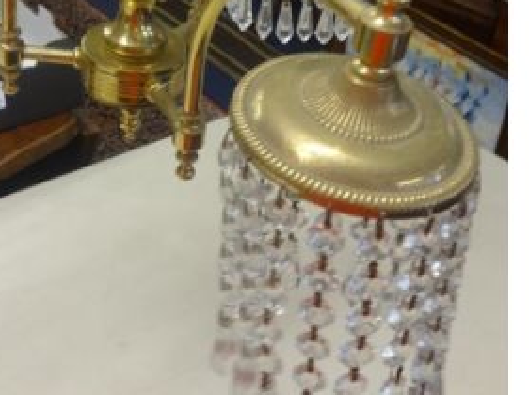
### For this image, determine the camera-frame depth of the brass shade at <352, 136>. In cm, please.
61.2 centimetres

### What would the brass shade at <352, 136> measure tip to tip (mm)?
133 millimetres

